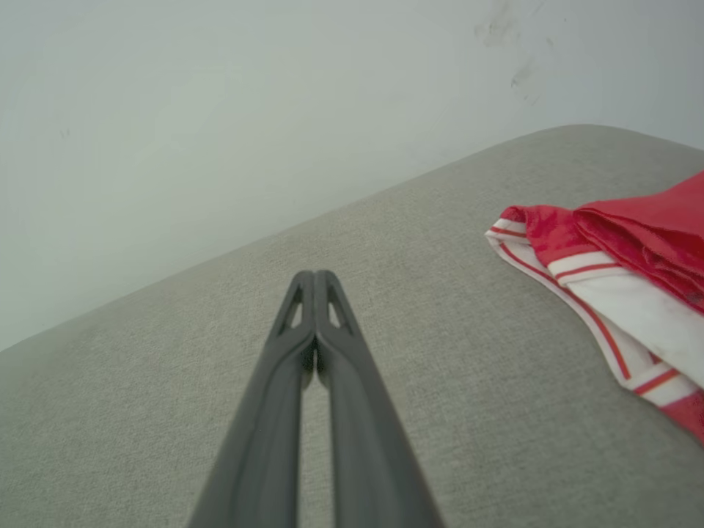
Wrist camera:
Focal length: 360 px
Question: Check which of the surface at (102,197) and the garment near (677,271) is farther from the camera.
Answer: surface at (102,197)

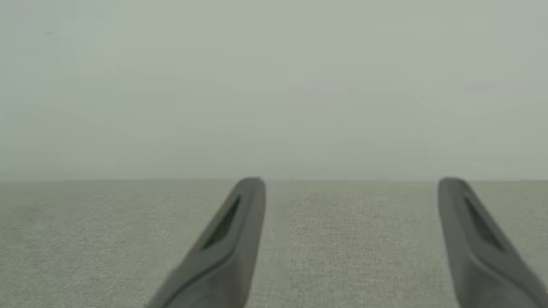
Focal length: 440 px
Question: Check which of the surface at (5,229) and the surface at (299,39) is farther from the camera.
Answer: surface at (299,39)

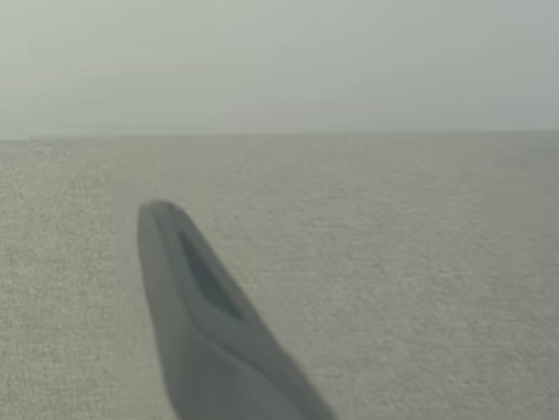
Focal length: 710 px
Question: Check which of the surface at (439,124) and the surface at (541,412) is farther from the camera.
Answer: surface at (439,124)

